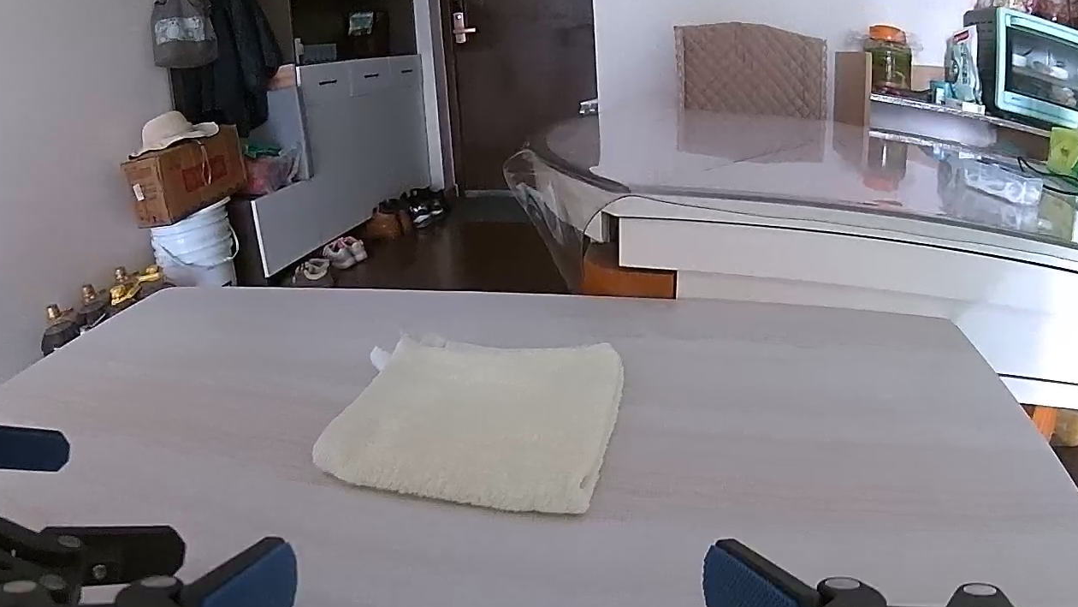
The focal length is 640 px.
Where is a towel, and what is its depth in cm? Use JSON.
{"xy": [454, 422], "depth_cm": 33.0}
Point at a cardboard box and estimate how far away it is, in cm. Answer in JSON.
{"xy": [174, 182], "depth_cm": 185.5}
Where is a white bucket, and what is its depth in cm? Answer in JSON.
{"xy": [198, 248], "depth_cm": 201.6}
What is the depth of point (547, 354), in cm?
40.3
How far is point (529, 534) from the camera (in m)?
0.275
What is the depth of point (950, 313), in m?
0.432
